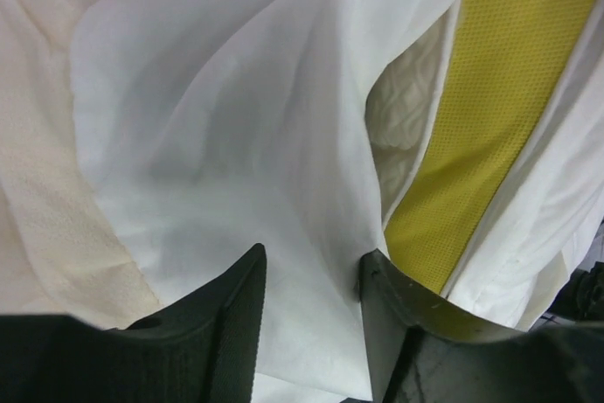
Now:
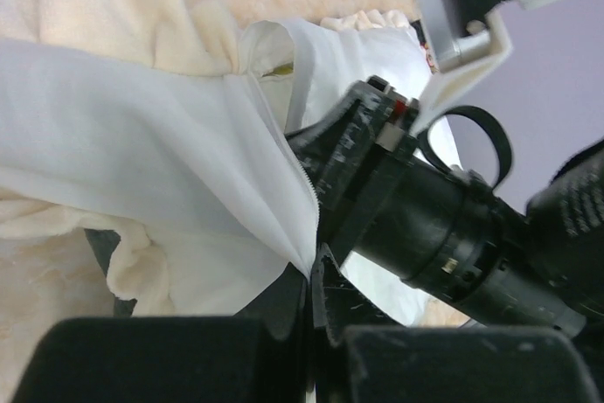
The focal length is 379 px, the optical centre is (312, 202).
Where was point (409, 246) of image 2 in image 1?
moved
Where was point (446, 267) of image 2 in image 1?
moved
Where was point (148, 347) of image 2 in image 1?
on the gripper
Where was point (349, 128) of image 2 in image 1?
moved
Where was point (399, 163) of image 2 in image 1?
moved
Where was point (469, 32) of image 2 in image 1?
moved
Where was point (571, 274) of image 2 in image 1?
moved
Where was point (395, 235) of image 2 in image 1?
moved
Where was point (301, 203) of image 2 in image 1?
moved
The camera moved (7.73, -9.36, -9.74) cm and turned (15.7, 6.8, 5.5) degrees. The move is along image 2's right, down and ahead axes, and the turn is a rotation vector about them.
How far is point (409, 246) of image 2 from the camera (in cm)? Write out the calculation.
Same point in image 1: it moved, so can't triangulate
Depth by eye ~ 16.8 cm
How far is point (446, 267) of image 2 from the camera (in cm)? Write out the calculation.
Same point in image 1: it moved, so can't triangulate
Depth by eye ~ 16.8 cm
